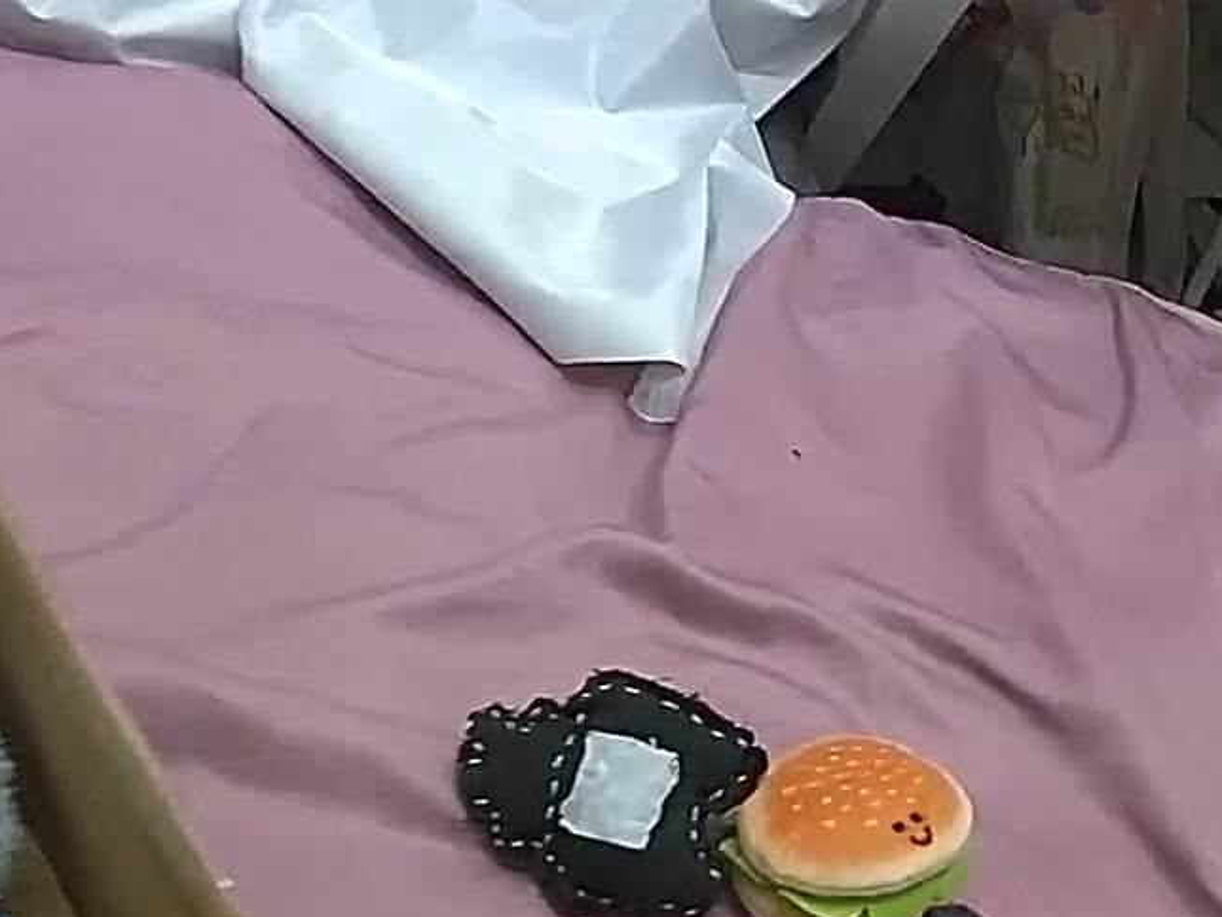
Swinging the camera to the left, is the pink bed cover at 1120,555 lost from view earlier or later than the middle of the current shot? Earlier.
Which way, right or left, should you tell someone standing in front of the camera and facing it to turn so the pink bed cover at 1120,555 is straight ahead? Left.
